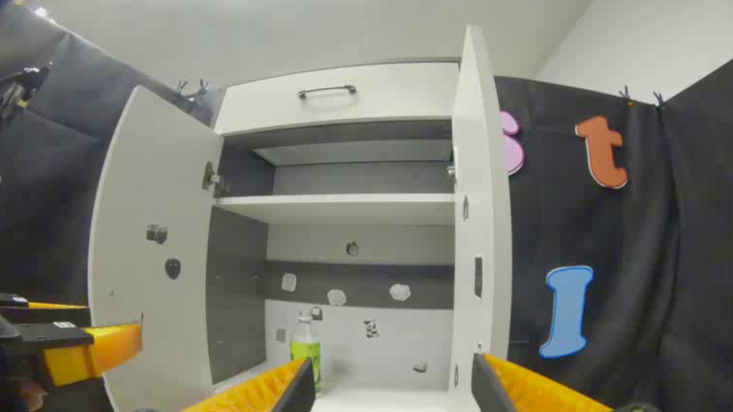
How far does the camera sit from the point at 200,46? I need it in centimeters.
Around 180.8 centimeters.

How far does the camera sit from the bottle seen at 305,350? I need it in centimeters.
Around 57.1 centimeters.

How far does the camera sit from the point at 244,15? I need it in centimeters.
Around 158.4 centimeters.

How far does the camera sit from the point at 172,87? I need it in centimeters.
Around 88.2 centimeters.

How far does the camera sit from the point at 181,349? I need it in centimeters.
Around 40.9 centimeters.

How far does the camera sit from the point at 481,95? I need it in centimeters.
Around 25.2 centimeters.

